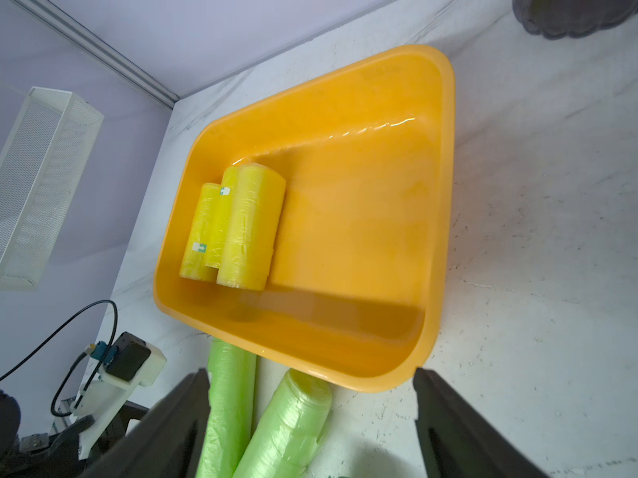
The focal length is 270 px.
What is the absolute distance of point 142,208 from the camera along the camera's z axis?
1.999 ft

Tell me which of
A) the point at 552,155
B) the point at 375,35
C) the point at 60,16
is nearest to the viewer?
the point at 552,155

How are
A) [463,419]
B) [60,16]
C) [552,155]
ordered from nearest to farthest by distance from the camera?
[463,419] → [552,155] → [60,16]

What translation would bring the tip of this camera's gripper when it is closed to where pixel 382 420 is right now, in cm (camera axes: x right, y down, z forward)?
(5.5, 9.0, 12.9)

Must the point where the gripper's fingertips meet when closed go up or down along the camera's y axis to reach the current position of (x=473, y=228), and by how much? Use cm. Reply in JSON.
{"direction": "up", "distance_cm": 5.7}

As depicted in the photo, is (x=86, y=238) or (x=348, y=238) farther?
(x=86, y=238)

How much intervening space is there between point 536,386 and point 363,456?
13.8 cm

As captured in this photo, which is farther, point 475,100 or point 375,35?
point 375,35

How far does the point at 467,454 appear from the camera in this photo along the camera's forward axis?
0.228ft

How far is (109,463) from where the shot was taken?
60 millimetres

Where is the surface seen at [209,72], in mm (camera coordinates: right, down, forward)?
(-239, -339, 569)

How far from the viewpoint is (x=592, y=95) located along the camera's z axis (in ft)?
0.68

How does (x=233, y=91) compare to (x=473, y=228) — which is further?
(x=233, y=91)

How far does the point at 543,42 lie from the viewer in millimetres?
233

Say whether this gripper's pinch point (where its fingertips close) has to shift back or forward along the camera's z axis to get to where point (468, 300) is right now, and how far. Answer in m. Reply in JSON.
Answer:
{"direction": "forward", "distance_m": 0.119}

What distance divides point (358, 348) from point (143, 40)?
2.209 feet

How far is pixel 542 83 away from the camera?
0.742ft

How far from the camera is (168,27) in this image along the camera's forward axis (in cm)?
48.5

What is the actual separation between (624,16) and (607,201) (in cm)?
13.1

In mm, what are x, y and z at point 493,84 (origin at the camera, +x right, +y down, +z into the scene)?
(156, -130, 247)

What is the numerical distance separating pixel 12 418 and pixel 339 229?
0.30m

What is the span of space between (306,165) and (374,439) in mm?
278

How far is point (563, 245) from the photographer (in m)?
0.19

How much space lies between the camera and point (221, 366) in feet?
0.91

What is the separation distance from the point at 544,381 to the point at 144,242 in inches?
25.29

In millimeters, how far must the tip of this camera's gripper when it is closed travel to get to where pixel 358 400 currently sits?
170

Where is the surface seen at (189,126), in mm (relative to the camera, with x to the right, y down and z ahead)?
(-292, -237, 584)
